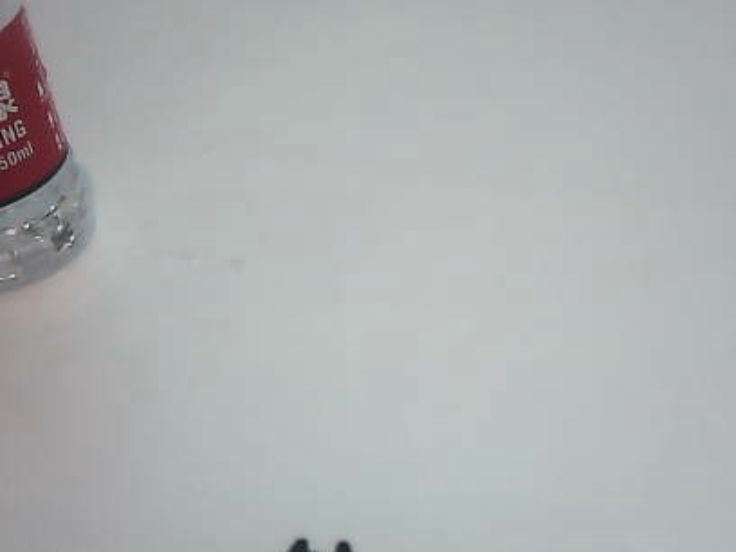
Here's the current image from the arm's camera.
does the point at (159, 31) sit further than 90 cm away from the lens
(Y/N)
N
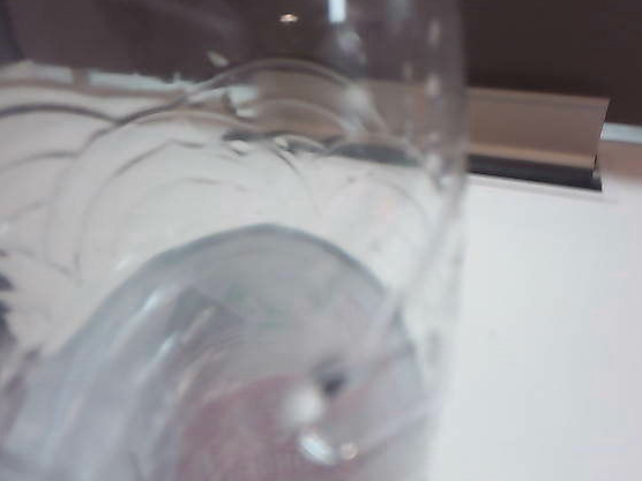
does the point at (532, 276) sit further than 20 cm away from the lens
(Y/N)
Y
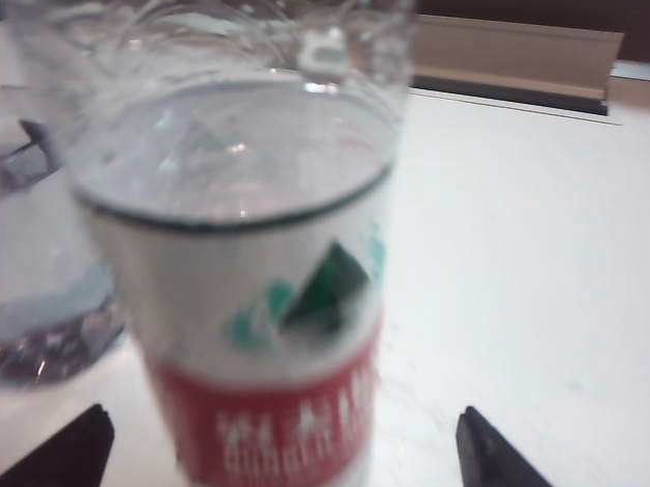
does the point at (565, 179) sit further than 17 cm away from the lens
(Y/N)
Y
